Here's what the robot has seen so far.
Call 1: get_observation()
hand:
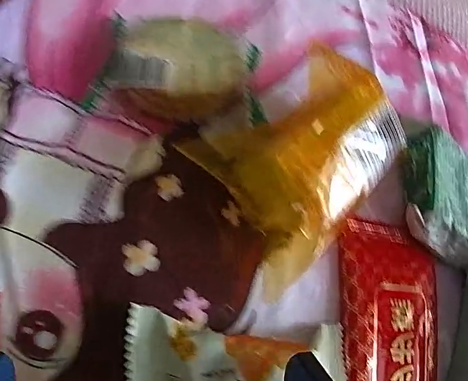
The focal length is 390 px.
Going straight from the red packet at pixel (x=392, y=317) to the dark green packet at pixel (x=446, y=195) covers 6.3 centimetres.
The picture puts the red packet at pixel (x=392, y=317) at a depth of 15.5 centimetres.
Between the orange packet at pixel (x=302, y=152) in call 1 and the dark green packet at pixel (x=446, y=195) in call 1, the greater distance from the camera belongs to the dark green packet.
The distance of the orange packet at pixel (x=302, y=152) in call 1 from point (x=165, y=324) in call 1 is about 7.4 centimetres.
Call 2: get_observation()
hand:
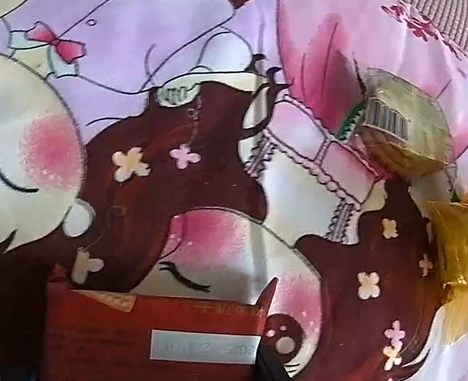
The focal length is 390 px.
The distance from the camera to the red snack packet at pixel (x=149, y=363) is 9.4 centimetres.
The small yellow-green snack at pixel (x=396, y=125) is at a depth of 17.5 centimetres.
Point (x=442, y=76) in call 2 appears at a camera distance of 24.9 centimetres.
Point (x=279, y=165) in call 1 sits 13.0 centimetres from the camera.
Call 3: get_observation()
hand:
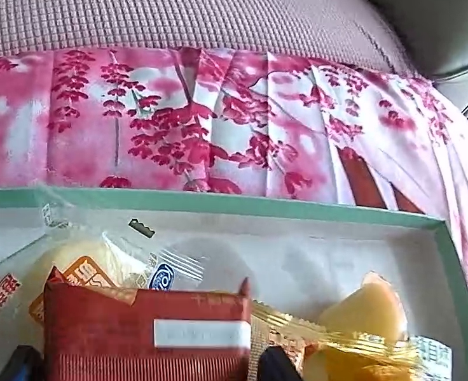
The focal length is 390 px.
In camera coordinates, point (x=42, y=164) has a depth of 19.7 centimetres.
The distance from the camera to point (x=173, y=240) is 19.6 centimetres.
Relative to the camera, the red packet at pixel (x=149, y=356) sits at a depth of 9.7 centimetres.
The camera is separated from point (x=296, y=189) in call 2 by 16.2 centimetres.
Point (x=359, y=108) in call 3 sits 34.0 centimetres from the camera.
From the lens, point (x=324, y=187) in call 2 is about 16.8 centimetres away.
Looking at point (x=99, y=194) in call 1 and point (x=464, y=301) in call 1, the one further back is point (x=464, y=301) in call 1.
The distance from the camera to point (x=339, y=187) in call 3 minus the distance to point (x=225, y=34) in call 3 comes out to -7.2 centimetres.
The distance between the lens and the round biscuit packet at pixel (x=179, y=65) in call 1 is 15.8 centimetres.
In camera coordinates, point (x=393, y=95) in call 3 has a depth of 37.2 centimetres.
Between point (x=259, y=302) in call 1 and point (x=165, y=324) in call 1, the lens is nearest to point (x=165, y=324) in call 1.
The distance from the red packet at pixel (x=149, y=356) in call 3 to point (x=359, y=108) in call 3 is 30.4 centimetres.
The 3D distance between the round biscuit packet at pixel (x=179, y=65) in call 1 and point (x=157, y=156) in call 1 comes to 4.0 centimetres.
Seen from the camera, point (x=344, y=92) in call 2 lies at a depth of 19.4 centimetres.
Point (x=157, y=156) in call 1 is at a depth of 16.0 centimetres.
